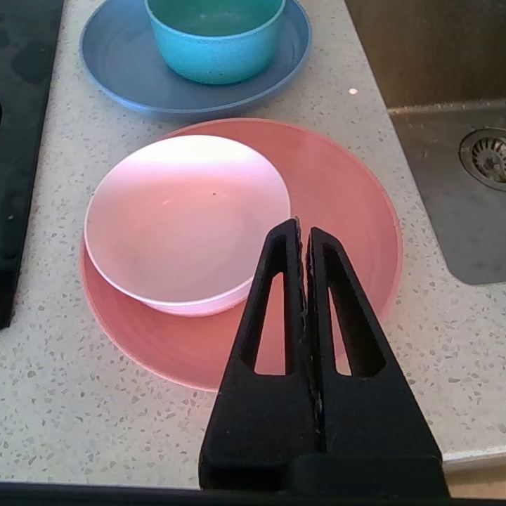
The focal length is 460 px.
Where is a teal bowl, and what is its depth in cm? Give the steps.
Pixel: (228, 53)
Opposite edges: (156, 42), (278, 42)
Size in pixels = 278 − 156 = 122 px
Physical size ≈ 9.9 cm
Distance = focal length × physical size / size in pixels = 460 × 9.9 / 122 = 37.3 cm
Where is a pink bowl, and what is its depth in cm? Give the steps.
Pixel: (191, 199)
Opposite edges: (140, 301), (226, 139)
Size in pixels = √((226 − 140)² + (301 − 139)²) = 183 px
Physical size ≈ 11.8 cm
Distance = focal length × physical size / size in pixels = 460 × 11.8 / 183 = 29.7 cm
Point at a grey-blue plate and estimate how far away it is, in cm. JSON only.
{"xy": [135, 78], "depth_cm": 39.4}
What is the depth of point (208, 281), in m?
0.28
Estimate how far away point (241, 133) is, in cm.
35.2
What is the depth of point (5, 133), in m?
0.37
